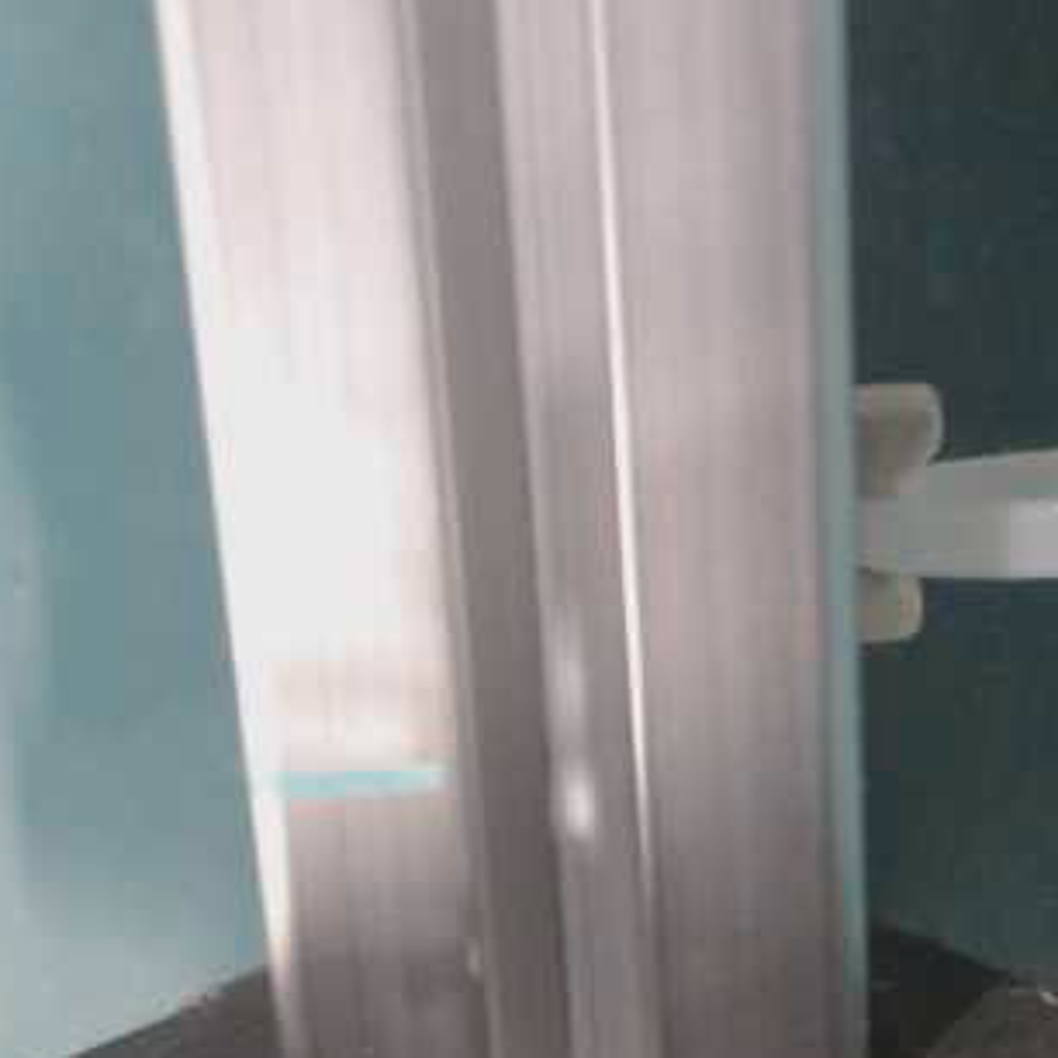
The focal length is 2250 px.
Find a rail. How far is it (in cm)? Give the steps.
Pixel: (523, 516)
Opposite edges: (255, 811), (857, 796)
Span in the image = √((857 − 255)² + (811 − 796)²) = 602 px
Actual span ≈ 3.2 cm
Depth = focal length × actual span / span in the image = 2250 × 3.2 / 602 = 12.0 cm
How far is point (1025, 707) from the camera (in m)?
0.169
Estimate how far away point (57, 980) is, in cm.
17.6
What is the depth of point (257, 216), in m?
0.110
